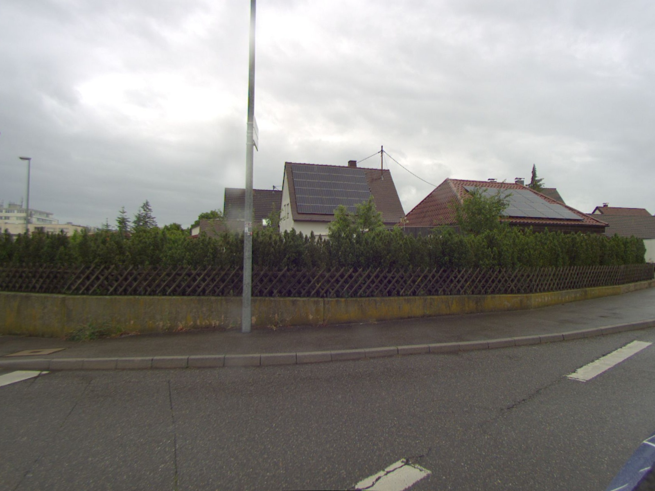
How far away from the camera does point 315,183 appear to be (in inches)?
1286

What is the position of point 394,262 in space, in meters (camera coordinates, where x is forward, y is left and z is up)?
(8.64, -1.44, -0.35)

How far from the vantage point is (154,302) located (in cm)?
779

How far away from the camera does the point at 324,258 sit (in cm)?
824

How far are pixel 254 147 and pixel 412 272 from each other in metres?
4.22

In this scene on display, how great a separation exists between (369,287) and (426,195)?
16245mm

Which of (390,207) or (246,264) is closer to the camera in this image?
(246,264)

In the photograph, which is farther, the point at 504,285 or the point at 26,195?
the point at 26,195

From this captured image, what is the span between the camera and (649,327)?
7.63 meters

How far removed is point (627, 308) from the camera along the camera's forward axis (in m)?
9.09

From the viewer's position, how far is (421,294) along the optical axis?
842 cm

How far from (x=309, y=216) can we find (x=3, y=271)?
2248 centimetres

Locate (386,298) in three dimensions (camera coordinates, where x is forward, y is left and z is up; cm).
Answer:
(817, -119, -102)

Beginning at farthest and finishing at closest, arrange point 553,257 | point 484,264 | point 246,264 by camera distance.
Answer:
point 553,257 > point 484,264 > point 246,264

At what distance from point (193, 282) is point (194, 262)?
0.46 meters

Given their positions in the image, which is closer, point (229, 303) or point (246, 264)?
point (246, 264)

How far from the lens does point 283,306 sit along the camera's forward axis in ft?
25.4

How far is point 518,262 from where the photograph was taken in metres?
9.66

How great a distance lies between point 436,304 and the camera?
851cm

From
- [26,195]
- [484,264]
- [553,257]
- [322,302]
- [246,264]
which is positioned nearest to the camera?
[246,264]

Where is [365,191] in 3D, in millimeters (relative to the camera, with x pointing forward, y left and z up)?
(33252, -3115, 4246)

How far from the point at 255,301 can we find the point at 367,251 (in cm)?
248

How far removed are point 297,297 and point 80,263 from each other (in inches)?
169
